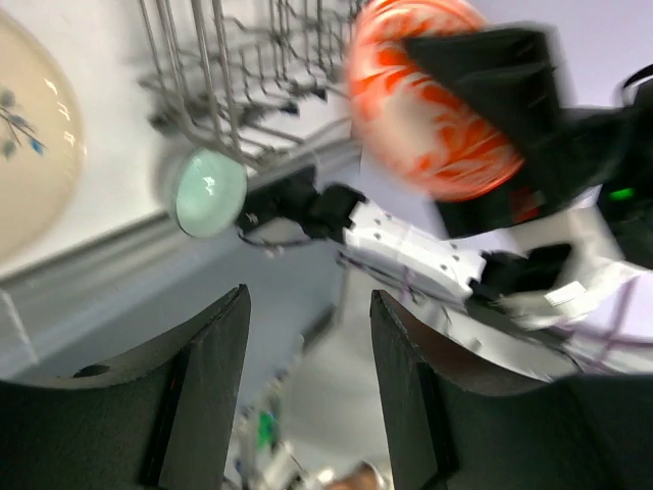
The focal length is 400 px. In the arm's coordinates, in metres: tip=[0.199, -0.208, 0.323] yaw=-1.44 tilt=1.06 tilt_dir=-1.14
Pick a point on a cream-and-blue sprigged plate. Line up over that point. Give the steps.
Cream-and-blue sprigged plate: pixel (42, 140)
Spot straight below the gripper: left of the image
Gap right in the image ≈ 0.060 m
Gap up in the image ≈ -0.020 m
Image right, in the arm's axes = (cos(yaw), sin(yaw)) = (cos(-1.44), sin(-1.44)) = (0.130, -0.991)
Image up, in the arm's axes = (-sin(yaw), cos(yaw)) = (0.991, 0.130)
Move = gap right × image right + gap up × image up = 0.060 × (0.130, -0.991) + (-0.020) × (0.991, 0.130) = (-0.012, -0.062) m
Target = tip + move = (0.199, -0.208) + (-0.012, -0.062) = (0.187, -0.270) m
Distance to move = √((-0.012)² + (-0.062)²) = 0.063 m
Lined up already (within 0.02 m)? 0.063 ≥ 0.02, so no
